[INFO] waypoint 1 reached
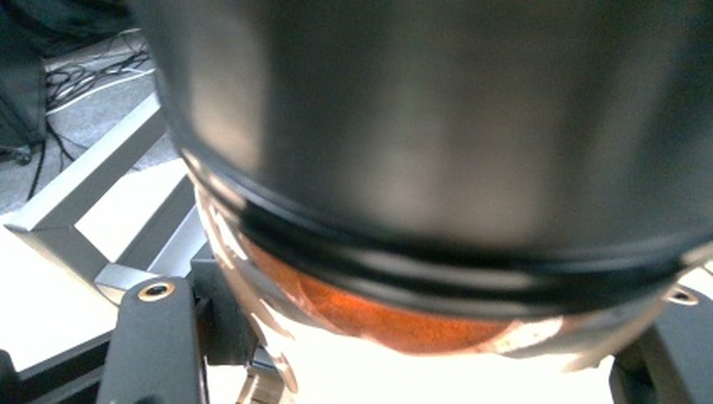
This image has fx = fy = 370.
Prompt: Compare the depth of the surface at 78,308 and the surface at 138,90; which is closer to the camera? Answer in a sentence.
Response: The surface at 78,308 is closer.

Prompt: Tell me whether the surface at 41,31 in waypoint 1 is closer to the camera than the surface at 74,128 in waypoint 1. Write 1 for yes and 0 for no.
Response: 0

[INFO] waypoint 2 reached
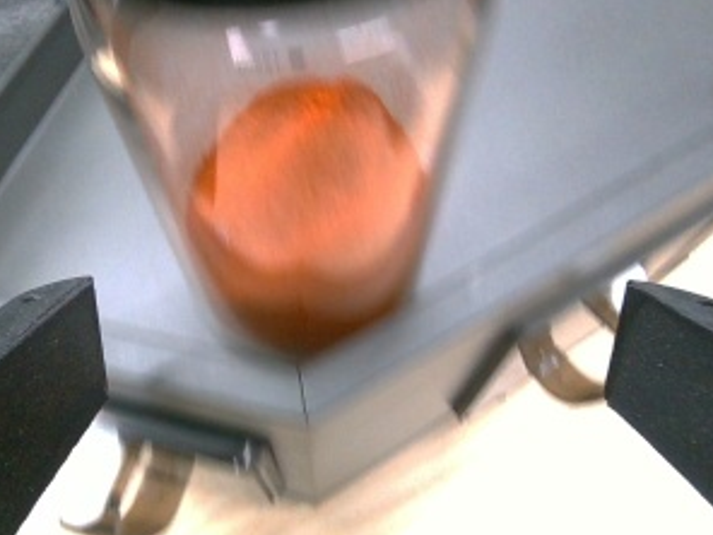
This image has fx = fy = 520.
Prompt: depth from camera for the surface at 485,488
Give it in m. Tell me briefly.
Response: 0.25 m from the camera.

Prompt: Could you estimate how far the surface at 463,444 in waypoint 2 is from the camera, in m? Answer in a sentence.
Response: The depth is 0.26 m.

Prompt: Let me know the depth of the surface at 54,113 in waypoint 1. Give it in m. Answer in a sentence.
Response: It's 1.74 m away.

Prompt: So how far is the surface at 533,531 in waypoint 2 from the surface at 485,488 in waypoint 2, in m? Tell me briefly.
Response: About 0.03 m.

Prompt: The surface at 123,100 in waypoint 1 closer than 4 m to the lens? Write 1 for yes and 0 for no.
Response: 1

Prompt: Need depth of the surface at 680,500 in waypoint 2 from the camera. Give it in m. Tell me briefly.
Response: About 0.26 m.

